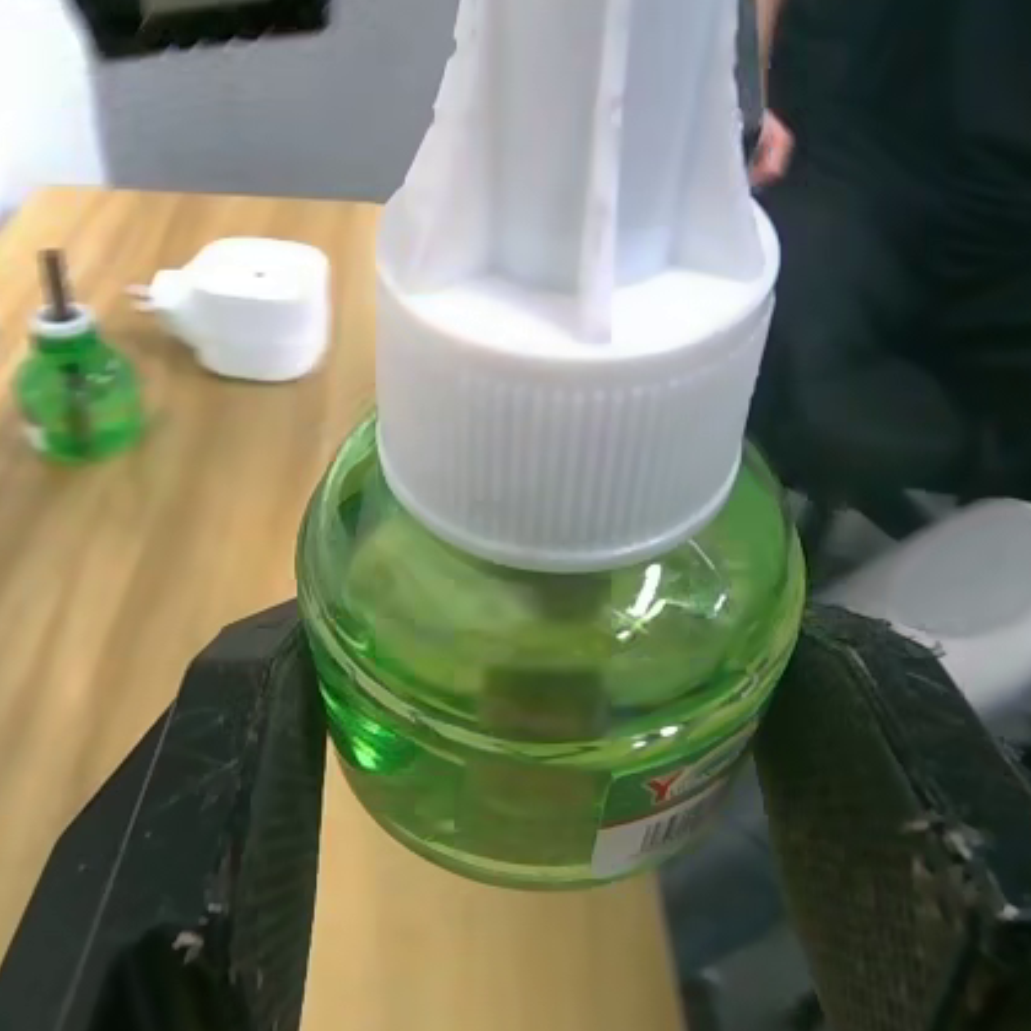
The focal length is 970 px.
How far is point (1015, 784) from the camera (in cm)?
6.3
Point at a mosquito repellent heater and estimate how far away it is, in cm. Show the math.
Pixel: (241, 303)
Edges: (148, 309), (330, 309)
Apparent size = 330 - 148 = 182 px
Actual size: about 8.1 cm
Distance = focal length * actual size / apparent size = 970 * 8.1 / 182 = 43.2 cm
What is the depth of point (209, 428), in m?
0.391
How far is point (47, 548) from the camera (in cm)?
32.9
